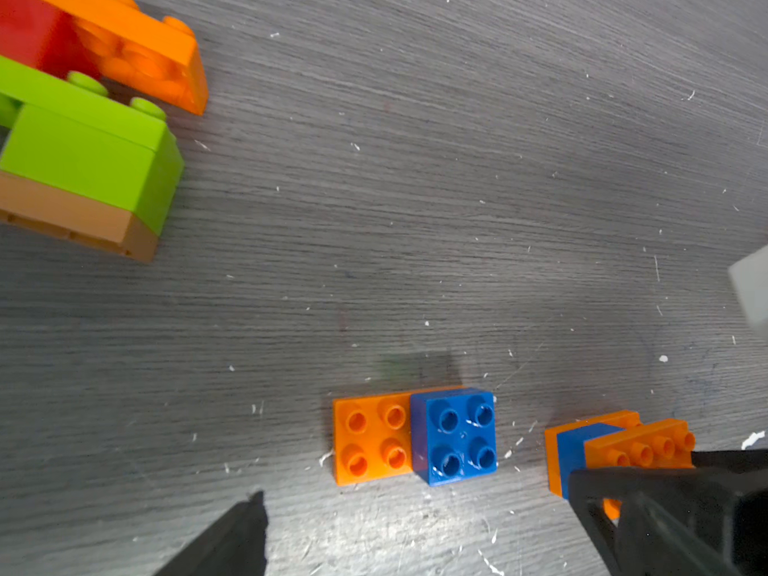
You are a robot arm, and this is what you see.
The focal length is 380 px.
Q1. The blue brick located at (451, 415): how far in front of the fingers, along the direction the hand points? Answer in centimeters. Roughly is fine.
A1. 6 centimeters

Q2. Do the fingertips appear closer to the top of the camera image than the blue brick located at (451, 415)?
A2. no

